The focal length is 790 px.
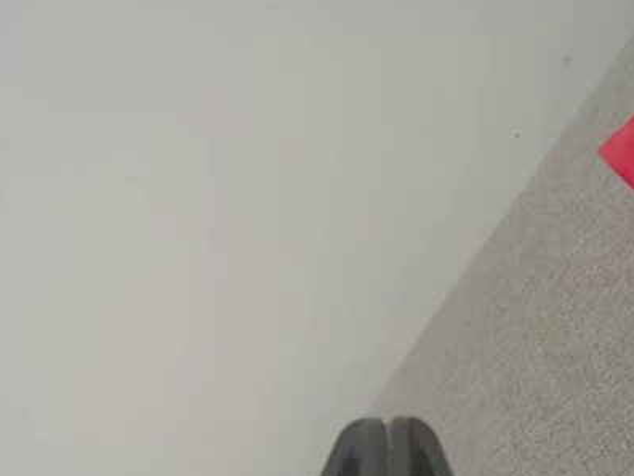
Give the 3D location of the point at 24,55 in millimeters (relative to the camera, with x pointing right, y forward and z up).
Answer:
(-204, 589, 127)

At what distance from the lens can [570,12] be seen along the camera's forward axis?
576 mm

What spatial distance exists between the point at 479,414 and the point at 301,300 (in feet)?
1.05

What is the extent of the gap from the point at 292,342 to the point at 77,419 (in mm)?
180

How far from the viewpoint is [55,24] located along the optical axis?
1.918ft

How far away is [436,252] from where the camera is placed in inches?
26.32

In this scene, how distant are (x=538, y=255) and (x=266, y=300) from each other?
1.040ft

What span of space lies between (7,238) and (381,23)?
1.051 ft

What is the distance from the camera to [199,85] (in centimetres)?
59.5

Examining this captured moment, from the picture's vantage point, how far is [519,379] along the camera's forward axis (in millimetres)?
317

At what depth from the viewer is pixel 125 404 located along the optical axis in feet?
2.09

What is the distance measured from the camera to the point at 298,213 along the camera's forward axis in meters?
0.62

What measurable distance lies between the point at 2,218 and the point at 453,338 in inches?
14.68

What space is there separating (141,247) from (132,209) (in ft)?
0.10

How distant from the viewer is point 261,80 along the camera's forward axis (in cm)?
59.9

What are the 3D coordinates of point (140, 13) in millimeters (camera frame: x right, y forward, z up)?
(-122, 582, 155)

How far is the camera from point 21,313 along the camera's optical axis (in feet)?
2.06

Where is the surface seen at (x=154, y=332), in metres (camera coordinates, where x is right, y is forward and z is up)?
(-0.125, 0.628, -0.076)
